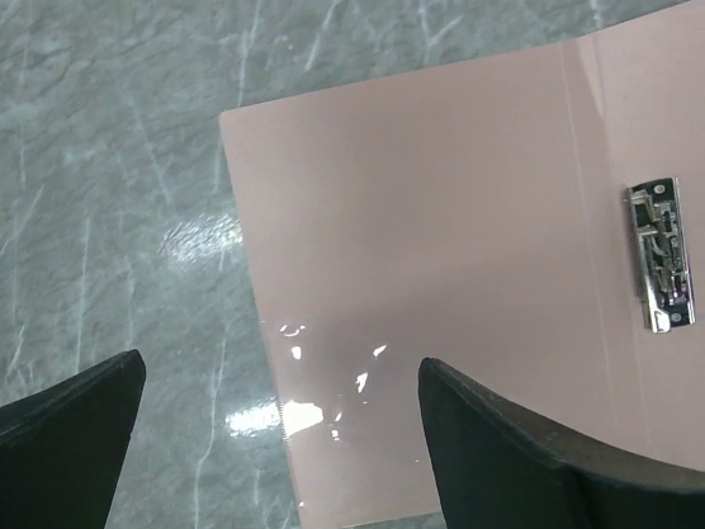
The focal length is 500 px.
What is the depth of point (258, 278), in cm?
35.0
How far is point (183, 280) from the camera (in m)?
0.353
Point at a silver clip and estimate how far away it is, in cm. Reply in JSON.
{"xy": [667, 286], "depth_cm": 33.2}
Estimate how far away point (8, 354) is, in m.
0.364
